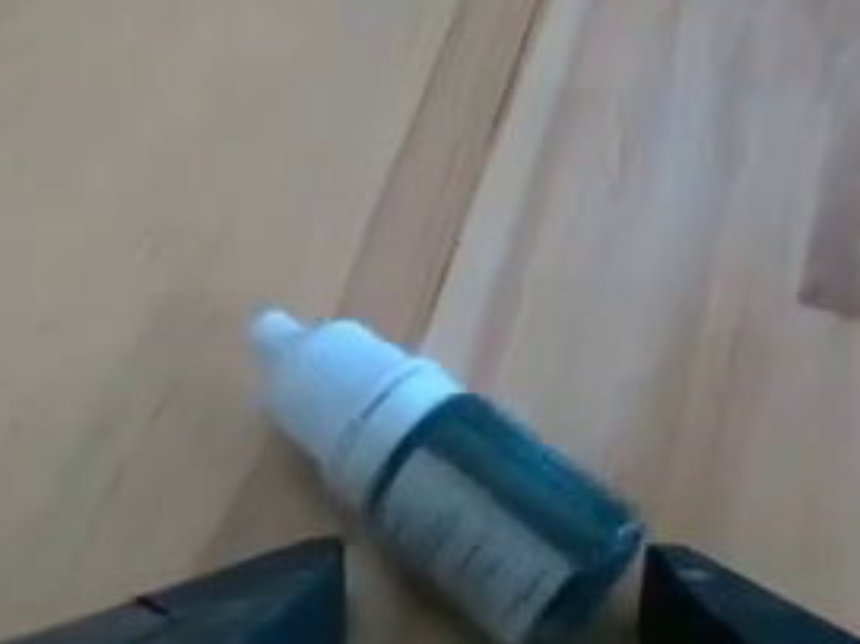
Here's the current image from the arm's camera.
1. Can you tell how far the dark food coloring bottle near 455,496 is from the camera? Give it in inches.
Approx. 3.9 in
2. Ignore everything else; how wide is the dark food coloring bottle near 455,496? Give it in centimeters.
Approx. 1.8 cm
